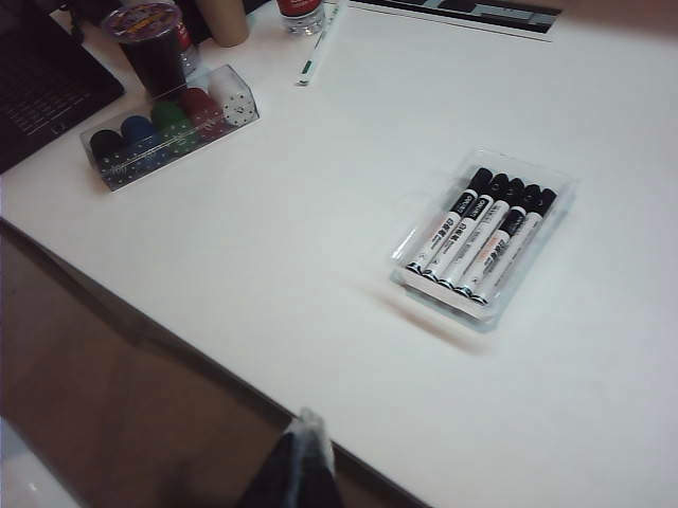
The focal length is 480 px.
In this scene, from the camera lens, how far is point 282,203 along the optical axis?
20.59 inches

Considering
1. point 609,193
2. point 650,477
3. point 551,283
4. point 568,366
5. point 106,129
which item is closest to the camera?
point 650,477

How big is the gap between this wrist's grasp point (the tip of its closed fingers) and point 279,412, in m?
0.31

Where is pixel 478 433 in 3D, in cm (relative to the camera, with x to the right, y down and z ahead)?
(9.6, 13.1, 35.0)

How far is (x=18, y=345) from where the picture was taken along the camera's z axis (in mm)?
470

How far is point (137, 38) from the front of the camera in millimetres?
567

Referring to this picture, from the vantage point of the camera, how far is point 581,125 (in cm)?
51.7

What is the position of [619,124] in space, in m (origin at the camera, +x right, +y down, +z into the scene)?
(0.288, -0.135, 0.508)

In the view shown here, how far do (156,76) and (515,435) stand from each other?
22.46 inches

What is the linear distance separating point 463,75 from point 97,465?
1.848ft

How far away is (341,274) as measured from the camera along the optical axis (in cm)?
45.3

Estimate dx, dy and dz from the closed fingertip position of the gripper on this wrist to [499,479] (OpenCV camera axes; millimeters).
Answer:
(114, 118, 234)

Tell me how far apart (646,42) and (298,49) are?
0.45 metres

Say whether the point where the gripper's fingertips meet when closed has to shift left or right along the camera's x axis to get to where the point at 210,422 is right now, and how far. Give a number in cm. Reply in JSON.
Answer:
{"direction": "left", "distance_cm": 9.9}

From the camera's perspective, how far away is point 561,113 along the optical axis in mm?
532

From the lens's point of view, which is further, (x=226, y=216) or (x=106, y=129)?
(x=106, y=129)

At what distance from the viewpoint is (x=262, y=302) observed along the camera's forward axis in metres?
0.45

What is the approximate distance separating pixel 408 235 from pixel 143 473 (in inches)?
11.89

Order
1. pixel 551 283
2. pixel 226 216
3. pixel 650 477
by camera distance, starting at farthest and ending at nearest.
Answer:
pixel 226 216
pixel 551 283
pixel 650 477

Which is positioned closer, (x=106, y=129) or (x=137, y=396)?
(x=137, y=396)

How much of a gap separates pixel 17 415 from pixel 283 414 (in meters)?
0.24

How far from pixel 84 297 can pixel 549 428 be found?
443 mm

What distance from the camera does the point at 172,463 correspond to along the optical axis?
1.232 feet

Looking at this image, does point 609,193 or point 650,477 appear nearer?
point 650,477

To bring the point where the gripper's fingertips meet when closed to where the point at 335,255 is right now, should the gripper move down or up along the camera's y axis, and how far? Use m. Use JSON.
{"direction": "up", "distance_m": 0.034}

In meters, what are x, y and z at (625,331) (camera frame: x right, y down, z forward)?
(0.218, 0.062, 0.376)

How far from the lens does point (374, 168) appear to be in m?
0.53
